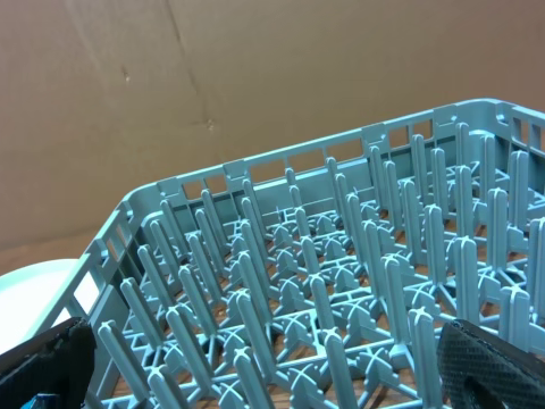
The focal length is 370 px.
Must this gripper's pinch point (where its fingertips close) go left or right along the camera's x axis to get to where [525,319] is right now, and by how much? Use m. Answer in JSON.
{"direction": "right", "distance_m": 0.149}

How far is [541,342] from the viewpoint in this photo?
0.795 feet

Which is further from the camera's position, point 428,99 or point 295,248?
point 428,99

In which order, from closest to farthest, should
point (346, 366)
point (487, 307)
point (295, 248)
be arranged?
1. point (346, 366)
2. point (487, 307)
3. point (295, 248)

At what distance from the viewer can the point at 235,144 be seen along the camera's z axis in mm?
611

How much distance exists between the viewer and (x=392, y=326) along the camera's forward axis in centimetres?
27.9

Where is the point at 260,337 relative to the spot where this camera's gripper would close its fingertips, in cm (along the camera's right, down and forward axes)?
(-0.7, 6.1, 16.9)

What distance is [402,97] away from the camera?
564 millimetres

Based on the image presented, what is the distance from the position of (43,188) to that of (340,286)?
587 millimetres

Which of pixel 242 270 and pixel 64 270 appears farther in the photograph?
pixel 64 270

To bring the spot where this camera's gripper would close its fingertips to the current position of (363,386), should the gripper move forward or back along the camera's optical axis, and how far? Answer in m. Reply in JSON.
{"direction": "forward", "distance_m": 0.172}

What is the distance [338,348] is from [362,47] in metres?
0.46

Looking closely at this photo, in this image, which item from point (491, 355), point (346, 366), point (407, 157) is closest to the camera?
point (491, 355)

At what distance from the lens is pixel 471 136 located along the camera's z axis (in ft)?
1.56

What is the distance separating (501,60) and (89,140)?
65.9 centimetres

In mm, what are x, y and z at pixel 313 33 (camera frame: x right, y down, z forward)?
(60, -247, 531)

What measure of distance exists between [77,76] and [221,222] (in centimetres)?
33.6

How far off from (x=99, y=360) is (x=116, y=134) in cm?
40.1

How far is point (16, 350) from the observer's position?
0.07 meters

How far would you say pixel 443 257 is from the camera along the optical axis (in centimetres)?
31.8

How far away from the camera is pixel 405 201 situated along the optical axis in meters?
0.35

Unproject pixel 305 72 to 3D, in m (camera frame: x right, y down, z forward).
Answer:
(0.050, -0.199, 0.554)

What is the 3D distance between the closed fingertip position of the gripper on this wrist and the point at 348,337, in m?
0.23

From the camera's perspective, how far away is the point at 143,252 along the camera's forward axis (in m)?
0.38

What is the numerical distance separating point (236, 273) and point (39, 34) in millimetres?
478

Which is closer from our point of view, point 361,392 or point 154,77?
point 361,392

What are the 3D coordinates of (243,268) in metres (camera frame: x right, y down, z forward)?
(-0.025, 0.054, 0.312)
